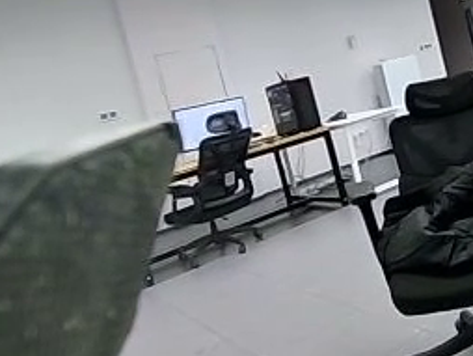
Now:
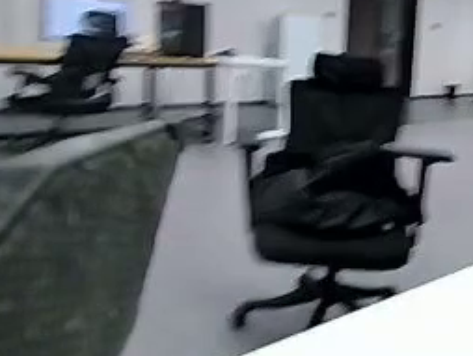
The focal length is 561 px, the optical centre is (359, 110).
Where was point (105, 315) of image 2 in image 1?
on the gripper
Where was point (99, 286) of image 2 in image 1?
on the gripper
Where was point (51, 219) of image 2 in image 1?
on the gripper
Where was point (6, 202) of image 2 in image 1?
on the gripper
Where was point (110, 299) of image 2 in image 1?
on the gripper
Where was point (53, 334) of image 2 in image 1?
on the gripper
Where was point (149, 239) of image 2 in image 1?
on the gripper
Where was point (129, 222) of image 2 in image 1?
on the gripper
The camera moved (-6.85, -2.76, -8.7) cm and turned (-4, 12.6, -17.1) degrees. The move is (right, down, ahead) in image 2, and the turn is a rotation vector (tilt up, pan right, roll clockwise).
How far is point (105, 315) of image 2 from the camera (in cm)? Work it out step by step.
Same point in image 1: it moves with the camera, so can't triangulate
Depth: about 7.1 cm
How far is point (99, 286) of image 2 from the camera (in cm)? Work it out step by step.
Same point in image 1: it moves with the camera, so can't triangulate
Depth: about 7.0 cm
